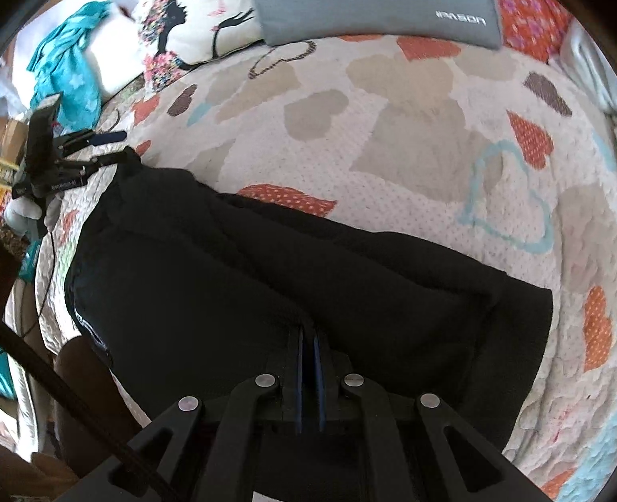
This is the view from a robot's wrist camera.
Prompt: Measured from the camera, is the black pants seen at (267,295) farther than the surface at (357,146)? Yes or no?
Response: no

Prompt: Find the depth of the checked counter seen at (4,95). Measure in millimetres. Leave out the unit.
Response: no checked counter in view

